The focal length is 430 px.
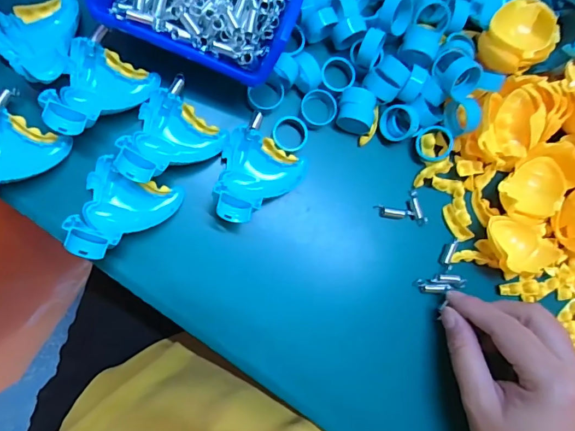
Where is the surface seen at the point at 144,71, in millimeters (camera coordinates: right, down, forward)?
(-97, -97, 291)

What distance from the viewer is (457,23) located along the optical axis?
0.32 meters

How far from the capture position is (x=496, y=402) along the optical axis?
265 mm

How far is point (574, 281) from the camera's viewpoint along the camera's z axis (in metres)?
0.33

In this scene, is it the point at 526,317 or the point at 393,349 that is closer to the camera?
the point at 526,317

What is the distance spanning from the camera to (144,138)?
0.28 m

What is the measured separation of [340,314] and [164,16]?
9.28 inches

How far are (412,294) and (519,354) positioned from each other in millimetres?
79

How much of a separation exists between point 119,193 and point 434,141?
228mm

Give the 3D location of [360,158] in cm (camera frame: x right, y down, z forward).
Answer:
(5.4, -4.2, 32.3)

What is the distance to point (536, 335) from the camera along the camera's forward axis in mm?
271

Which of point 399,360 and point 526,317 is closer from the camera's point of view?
point 526,317

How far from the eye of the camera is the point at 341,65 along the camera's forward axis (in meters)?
0.32

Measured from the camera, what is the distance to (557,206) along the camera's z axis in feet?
1.04

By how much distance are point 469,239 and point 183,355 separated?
0.26m

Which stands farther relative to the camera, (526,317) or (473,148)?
(473,148)

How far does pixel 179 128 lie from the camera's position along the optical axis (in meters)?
0.30

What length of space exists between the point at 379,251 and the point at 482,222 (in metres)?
0.08

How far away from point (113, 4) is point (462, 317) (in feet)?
0.99

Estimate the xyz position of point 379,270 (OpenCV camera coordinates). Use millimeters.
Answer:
(68, 41, 318)

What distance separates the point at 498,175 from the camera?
1.091ft
